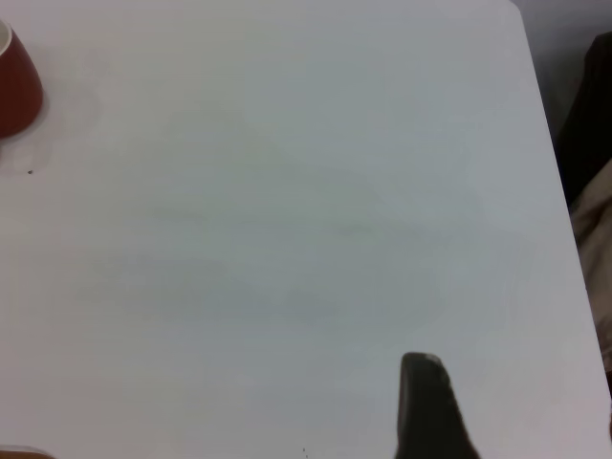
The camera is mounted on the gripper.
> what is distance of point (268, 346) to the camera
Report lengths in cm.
It's roughly 47.7 cm from the lens.
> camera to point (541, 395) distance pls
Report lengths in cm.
Roughly 47.5 cm.
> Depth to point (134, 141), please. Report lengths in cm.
56.6 cm from the camera.
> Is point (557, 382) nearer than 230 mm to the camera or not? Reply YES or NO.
NO.
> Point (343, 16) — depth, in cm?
Maybe 67.3 cm.
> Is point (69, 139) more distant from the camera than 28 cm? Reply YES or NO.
YES.
